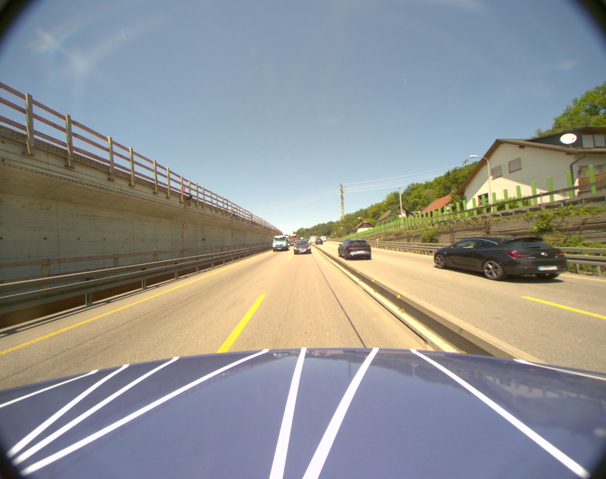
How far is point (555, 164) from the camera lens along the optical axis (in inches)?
782

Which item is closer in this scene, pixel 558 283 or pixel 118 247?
pixel 558 283

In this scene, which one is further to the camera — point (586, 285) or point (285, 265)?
point (285, 265)

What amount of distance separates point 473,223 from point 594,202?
5.06m

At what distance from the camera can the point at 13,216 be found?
22.4ft

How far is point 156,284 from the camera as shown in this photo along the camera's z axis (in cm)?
936

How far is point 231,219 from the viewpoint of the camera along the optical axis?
2438 centimetres

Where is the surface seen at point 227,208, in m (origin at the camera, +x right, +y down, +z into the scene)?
(-8.21, -3.60, 22.82)

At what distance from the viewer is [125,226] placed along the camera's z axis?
11064 millimetres

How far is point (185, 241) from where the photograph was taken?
1659 centimetres

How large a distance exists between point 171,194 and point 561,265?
17.3 meters

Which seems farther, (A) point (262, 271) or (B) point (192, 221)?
(B) point (192, 221)

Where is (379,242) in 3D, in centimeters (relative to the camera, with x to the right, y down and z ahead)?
(975, 10, 2759)

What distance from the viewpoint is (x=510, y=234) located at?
1104 cm

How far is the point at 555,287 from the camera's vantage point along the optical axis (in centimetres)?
520

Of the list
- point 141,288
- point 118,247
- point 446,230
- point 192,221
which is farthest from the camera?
point 192,221

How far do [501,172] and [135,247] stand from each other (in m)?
36.0

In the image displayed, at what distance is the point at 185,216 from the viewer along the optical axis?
15513mm

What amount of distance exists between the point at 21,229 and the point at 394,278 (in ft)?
43.4

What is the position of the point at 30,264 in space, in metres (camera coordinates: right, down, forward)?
(-9.28, 0.77, 7.21)

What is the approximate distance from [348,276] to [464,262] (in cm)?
450

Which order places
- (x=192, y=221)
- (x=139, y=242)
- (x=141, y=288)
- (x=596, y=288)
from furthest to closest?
(x=192, y=221) → (x=139, y=242) → (x=141, y=288) → (x=596, y=288)

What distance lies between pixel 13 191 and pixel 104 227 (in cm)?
348
